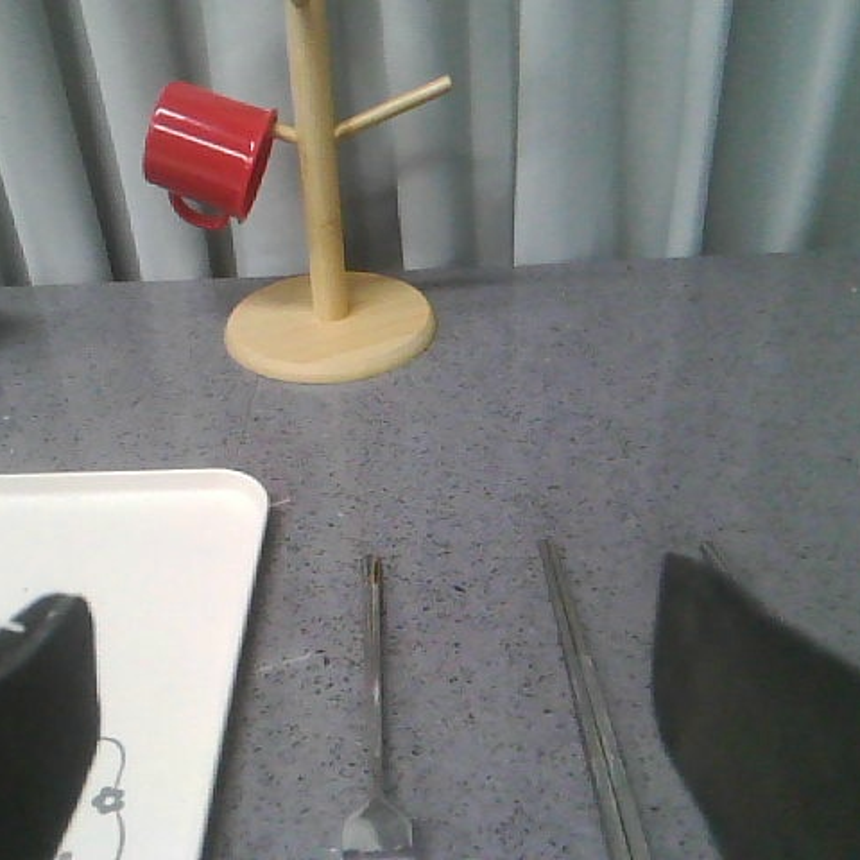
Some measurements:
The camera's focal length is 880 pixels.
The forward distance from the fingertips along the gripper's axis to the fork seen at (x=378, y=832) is 14 centimeters.
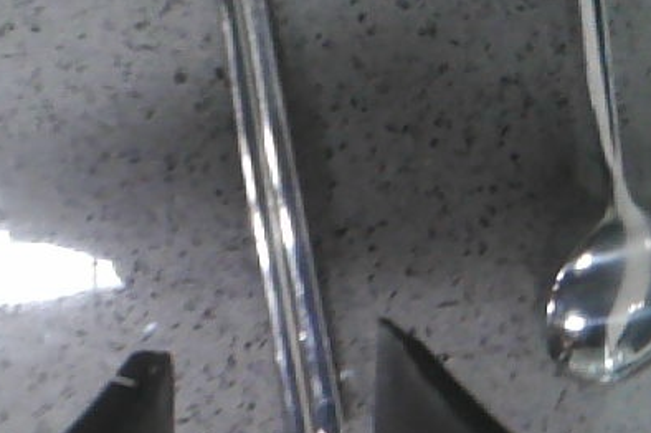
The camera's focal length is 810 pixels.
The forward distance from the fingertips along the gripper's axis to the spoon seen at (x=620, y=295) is 8 centimeters.
